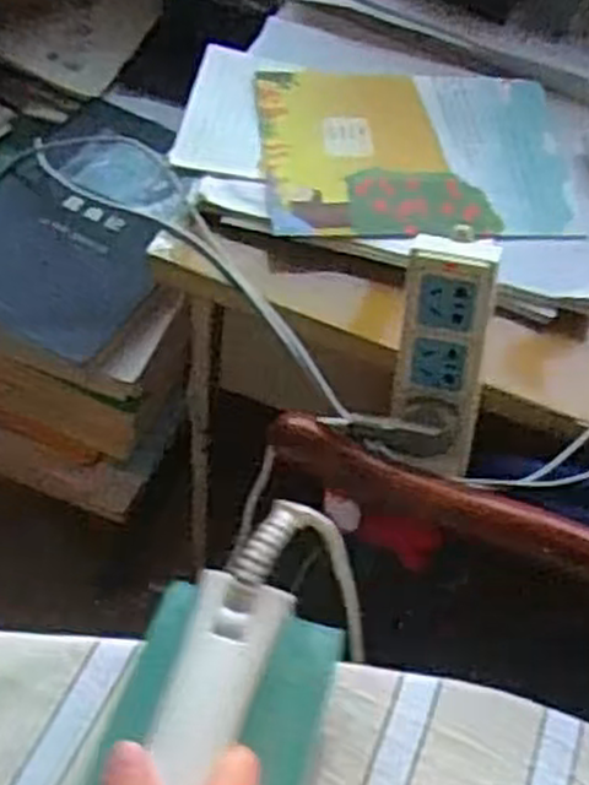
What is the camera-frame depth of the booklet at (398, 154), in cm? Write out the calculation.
Opposite edges: (260, 160), (567, 160)
Real size across the line of sight ≈ 22.5 cm
Apparent size = 567 − 260 = 307 px
Focal length ≈ 970 px
Distance = focal length × real size ÷ apparent size = 970 × 22.5 ÷ 307 = 71.1 cm
